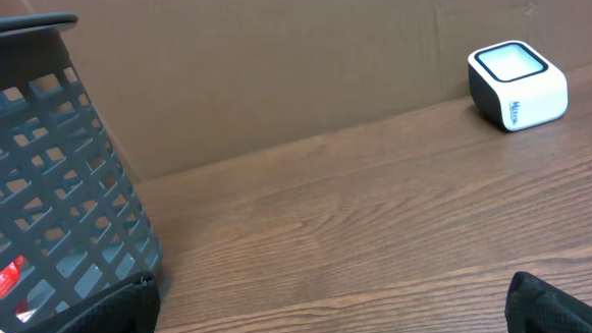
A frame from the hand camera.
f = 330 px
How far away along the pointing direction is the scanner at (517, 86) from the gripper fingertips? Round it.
0.37 m.
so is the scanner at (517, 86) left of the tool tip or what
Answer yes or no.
No.
